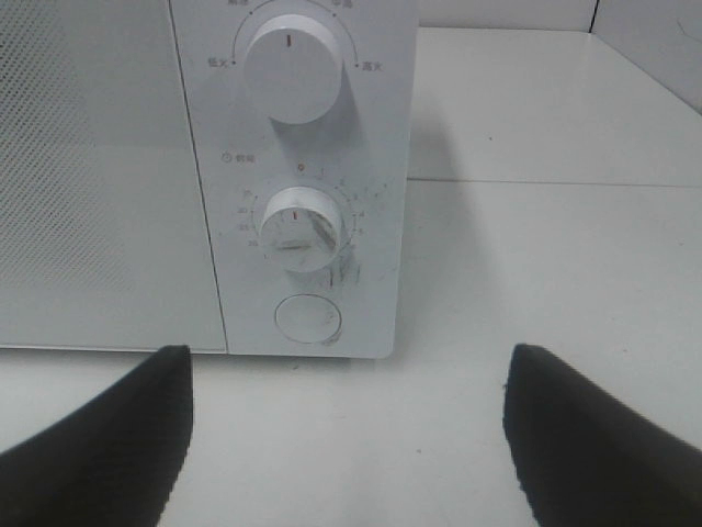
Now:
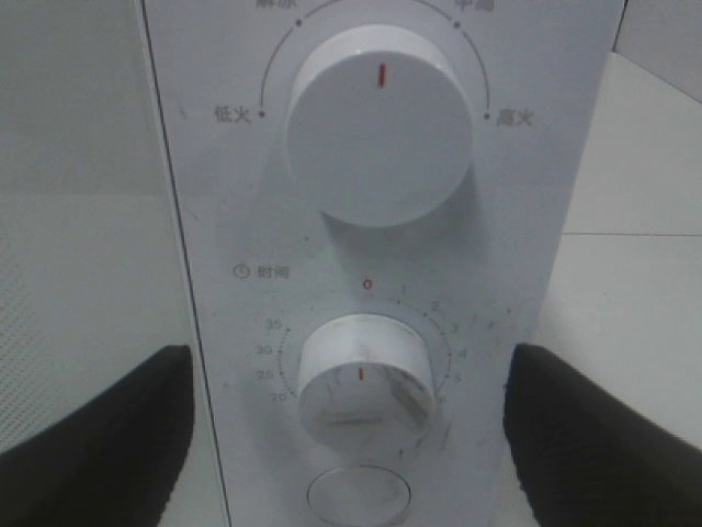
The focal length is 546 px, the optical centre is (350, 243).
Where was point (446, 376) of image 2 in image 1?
[354, 229]
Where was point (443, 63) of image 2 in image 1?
[323, 35]
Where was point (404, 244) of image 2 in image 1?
[319, 141]
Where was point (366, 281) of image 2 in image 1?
[300, 165]
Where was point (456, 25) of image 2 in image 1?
[334, 15]
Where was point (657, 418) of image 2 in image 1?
[543, 301]
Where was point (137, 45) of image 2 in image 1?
[167, 25]
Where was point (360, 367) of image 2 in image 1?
[293, 211]
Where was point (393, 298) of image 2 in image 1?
[316, 176]
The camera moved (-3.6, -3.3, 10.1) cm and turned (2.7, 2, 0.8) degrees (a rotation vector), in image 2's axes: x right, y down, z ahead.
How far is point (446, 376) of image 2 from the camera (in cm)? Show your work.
In image 1: (354, 229)
Lens distortion: small
With the camera's turn undone = (354, 229) rotated by (-2.7, -2, -0.8) degrees = (335, 255)
Shift in y = 255 - 376 = -121 px
Pixels from centre = 255 - 243 = 12 px
Depth = (focal length · move down - pixels from centre · move ahead) / shift = (546 · (-3.3) - 12 · 10.1) / (-121) = (-1801.8 - 121.2) / (-121) = -1923 / (-121) = 15.9 cm
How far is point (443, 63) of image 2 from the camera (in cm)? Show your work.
In image 1: (323, 35)
Lens distortion: small
With the camera's turn undone = (323, 35) rotated by (-2.7, -2, -0.8) degrees = (302, 64)
Shift in x = 302 - 443 = -141 px
Pixels from centre = 302 - 350 = -48 px
Depth = (focal length · move right - pixels from centre · move ahead) / shift = (546 · (-3.6) - (-48) · 10.1) / (-141) = (-1965.6 - (-484.8)) / (-141) = -1480.8 / (-141) = 10.5 cm
